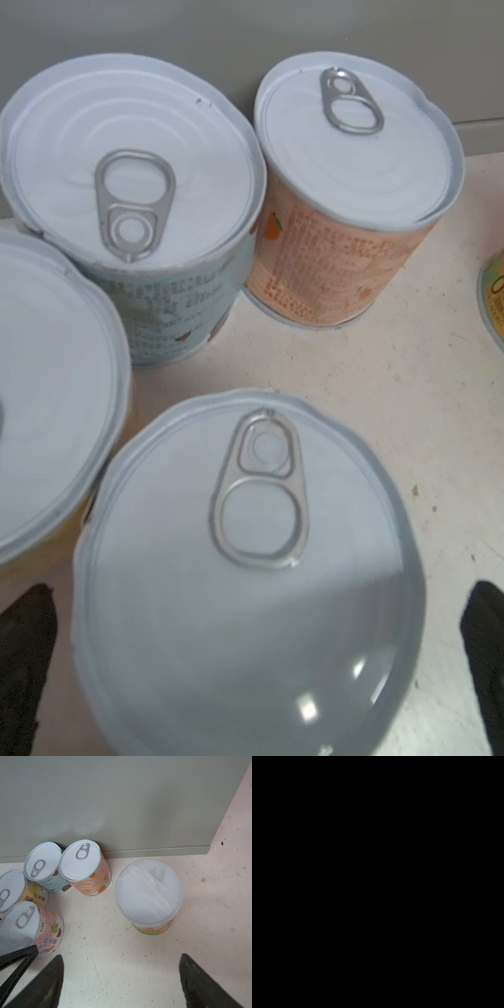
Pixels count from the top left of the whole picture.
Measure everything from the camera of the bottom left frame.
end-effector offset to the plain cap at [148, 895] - 3.4 centimeters right, then 0.5 centimeters up, then 6.8 centimeters forward.
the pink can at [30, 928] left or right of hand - Left.
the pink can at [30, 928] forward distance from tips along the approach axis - 9.3 centimeters.
